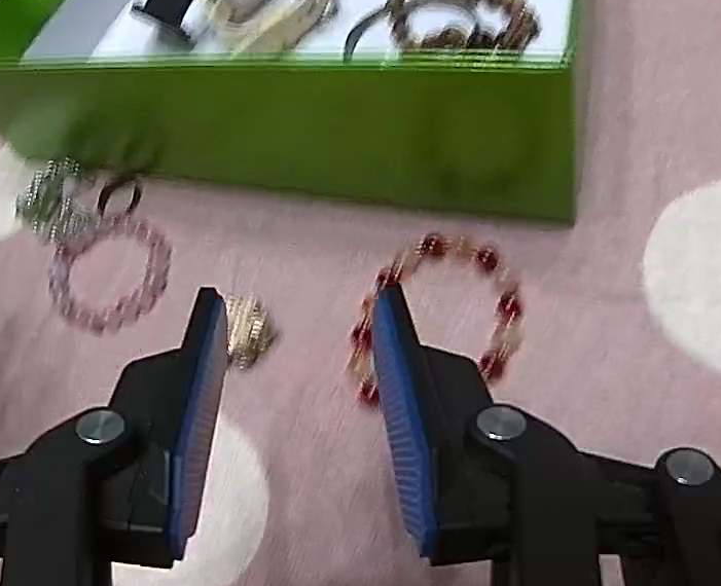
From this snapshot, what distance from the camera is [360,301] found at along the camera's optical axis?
0.700 ft

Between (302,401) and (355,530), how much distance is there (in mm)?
46

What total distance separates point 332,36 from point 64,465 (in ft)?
0.814

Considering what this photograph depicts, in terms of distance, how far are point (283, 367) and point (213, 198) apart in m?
0.083

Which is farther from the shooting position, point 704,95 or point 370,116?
point 704,95

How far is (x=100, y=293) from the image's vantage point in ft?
0.803

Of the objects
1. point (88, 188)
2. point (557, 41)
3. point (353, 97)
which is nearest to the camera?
point (353, 97)

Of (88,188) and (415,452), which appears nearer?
(415,452)

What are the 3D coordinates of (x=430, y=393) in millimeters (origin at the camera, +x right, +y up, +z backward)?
(11, -16, -97)

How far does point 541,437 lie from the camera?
8.4 cm

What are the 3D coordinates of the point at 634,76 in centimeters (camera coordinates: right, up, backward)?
(11.0, 7.9, -22.2)

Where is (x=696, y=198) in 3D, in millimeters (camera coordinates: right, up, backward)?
(115, 26, -193)

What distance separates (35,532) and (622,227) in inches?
7.42

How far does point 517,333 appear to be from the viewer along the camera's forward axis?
19.3 centimetres

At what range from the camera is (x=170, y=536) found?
2.83 inches

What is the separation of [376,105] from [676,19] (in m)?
0.154

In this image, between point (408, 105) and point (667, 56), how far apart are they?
129 mm

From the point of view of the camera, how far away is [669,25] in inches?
8.94

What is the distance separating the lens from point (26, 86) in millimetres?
223

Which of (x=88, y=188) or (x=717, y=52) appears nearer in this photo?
(x=717, y=52)

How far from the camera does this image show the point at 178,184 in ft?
0.855

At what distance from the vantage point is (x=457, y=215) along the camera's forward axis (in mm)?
217

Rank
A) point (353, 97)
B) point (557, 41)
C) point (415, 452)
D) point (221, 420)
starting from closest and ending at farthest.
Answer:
point (415, 452)
point (353, 97)
point (221, 420)
point (557, 41)
